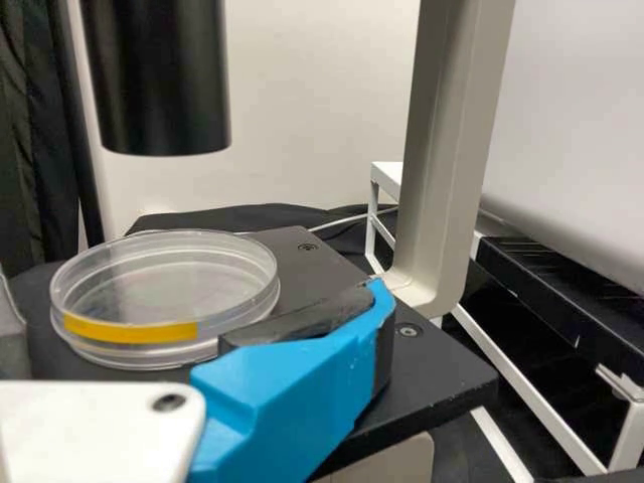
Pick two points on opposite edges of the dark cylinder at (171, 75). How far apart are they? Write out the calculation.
Real size ≈ 4.2 cm
Edges: (91, 80), (226, 73)
Size in the image = √((226 − 91)² + (80 − 73)²) = 135 px
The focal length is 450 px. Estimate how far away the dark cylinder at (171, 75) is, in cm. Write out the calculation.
Depth = focal length × real size ÷ size in the image = 450 × 4.2 ÷ 135 = 14.0 cm
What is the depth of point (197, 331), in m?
0.166
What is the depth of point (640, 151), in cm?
23.2
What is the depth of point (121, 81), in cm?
13.8
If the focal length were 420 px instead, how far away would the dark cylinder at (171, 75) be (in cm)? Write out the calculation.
Depth = focal length × real size ÷ size in the image = 420 × 4.2 ÷ 135 = 13.1 cm
